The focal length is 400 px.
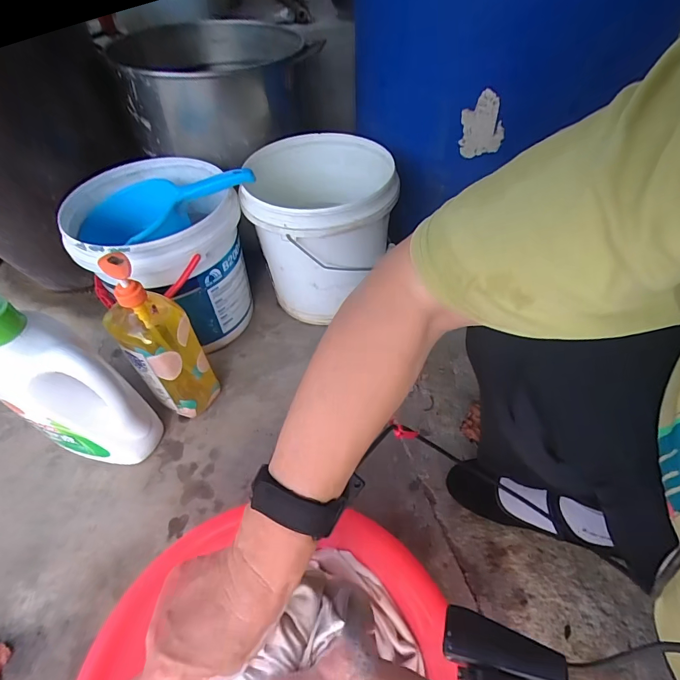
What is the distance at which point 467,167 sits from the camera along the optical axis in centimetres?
76.2

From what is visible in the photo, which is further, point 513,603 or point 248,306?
point 248,306

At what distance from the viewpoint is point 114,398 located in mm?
521

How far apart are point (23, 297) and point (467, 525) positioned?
1.009 m

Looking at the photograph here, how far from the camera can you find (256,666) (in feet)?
0.927

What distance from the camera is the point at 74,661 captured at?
48.0 centimetres

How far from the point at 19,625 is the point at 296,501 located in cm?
51.5

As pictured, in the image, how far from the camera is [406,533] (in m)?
0.554

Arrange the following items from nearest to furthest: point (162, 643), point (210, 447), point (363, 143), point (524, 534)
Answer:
point (162, 643) < point (524, 534) < point (210, 447) < point (363, 143)

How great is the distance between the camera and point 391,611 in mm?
457

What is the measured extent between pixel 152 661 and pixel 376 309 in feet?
0.867

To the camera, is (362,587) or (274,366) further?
(274,366)

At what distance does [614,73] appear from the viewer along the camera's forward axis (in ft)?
2.804

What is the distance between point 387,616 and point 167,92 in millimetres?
848

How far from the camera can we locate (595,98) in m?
0.896

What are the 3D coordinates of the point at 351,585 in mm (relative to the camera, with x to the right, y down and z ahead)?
(13, 288, 475)

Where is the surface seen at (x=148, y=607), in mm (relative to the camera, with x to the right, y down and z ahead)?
(-197, 274, 416)

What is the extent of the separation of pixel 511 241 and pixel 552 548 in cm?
51.0

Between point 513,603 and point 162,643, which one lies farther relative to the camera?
point 513,603

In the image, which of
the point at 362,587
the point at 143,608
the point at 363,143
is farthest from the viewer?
the point at 363,143

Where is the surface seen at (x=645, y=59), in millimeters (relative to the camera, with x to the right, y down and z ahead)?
(625, -574, 828)

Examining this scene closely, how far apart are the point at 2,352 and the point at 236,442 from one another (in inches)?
12.85

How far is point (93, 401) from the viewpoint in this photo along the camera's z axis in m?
0.515
